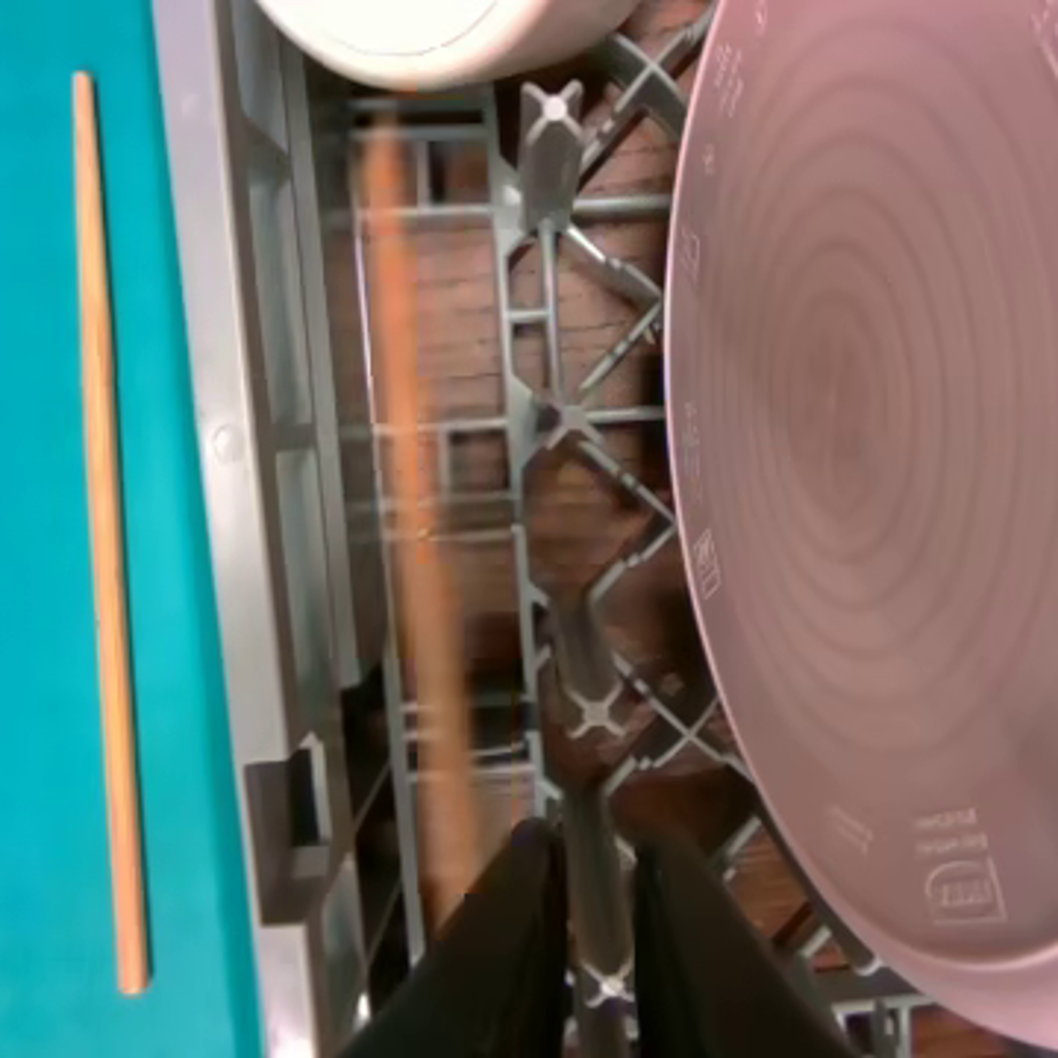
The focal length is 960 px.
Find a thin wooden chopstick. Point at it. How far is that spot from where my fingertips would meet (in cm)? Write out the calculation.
Where the fingertips would meet: at (595, 875), depth ≈ 9.5 cm
Thin wooden chopstick: at (92, 251), depth ≈ 24.1 cm
Ahead = object depth − fingertip depth = 24.1 − 9.5 = 14.6 cm
Right of the fingertips ≈ -12.8 cm
Down from the fingertips ≈ -10.4 cm
Distance = √(ahead² + right² + down²) = √(14.6² + (-12.8)² + (-10.4)²) = 22.0 cm
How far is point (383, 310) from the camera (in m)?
0.244
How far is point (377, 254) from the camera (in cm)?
24.2
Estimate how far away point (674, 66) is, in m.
0.232
